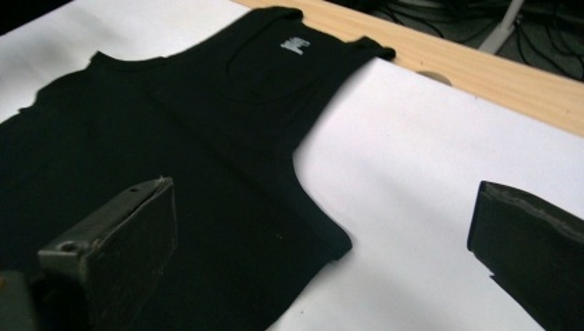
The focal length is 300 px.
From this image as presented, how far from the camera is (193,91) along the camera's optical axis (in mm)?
323

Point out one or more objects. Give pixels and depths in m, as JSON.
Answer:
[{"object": "small white label", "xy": [294, 44], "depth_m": 0.350}]

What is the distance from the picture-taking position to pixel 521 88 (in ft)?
0.993

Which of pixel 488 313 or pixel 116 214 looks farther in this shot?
pixel 488 313

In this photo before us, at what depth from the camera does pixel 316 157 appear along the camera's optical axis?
25.8 cm

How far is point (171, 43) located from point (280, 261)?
0.323m

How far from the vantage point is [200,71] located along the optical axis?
13.48 inches

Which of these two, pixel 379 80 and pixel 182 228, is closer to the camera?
pixel 182 228

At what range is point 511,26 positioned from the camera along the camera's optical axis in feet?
4.341

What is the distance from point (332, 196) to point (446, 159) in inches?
3.89

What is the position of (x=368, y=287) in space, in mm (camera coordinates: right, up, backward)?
(51, -79, -194)

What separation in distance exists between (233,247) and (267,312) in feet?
0.169

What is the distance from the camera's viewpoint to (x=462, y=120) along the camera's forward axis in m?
0.262

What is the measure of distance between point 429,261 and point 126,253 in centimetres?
19.1

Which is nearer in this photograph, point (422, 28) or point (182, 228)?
point (182, 228)

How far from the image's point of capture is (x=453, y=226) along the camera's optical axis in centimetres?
21.0

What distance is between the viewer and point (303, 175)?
0.249m

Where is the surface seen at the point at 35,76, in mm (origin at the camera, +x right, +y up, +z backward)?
(-331, 117, -384)
